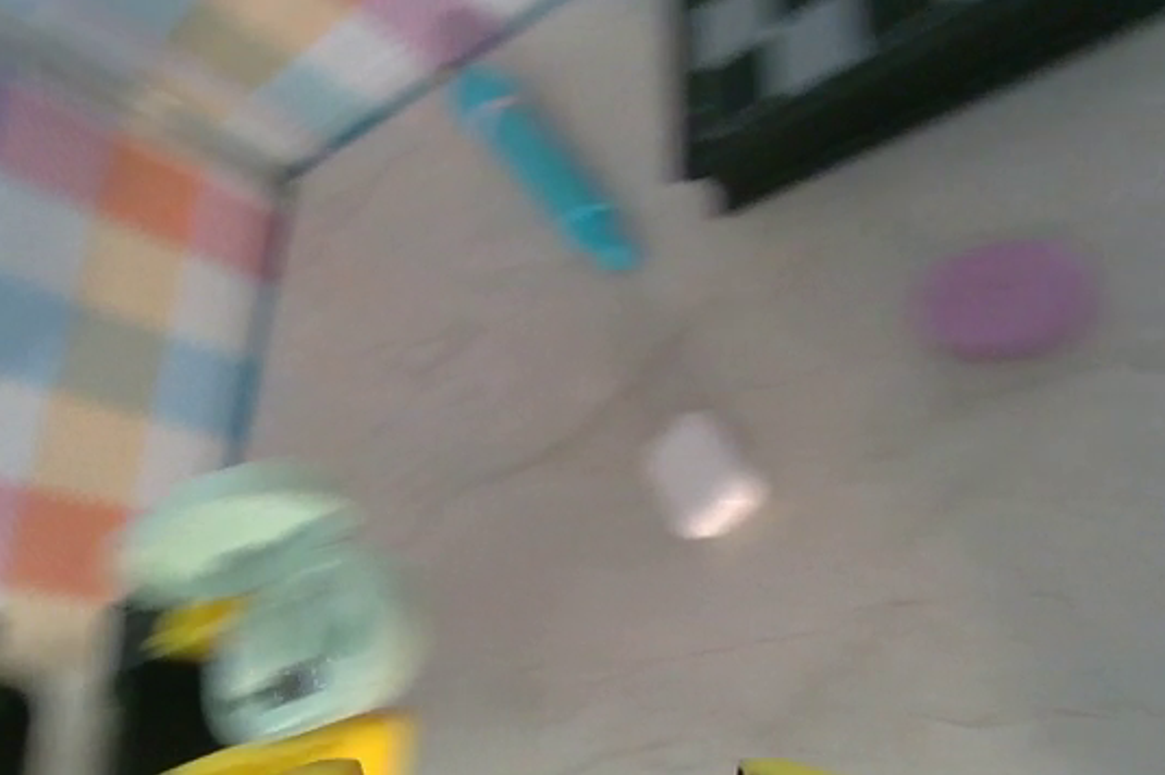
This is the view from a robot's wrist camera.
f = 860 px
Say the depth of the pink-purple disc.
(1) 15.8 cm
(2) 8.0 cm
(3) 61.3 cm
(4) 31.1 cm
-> (4)
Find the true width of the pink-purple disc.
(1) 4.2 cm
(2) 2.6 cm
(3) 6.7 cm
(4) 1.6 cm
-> (1)
